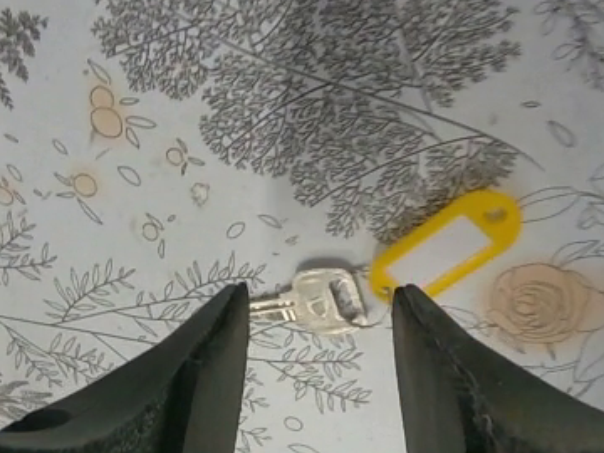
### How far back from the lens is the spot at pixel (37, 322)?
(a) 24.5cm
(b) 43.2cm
a

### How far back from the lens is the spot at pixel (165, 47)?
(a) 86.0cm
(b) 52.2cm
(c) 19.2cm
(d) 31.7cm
c

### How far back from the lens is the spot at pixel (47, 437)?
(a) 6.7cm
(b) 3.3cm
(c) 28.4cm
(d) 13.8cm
a

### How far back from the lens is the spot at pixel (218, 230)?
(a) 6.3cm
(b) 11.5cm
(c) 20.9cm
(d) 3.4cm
c

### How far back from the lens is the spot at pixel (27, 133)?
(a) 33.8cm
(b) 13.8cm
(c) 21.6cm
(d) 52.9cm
c

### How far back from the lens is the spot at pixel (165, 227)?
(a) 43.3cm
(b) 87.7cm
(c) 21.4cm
c

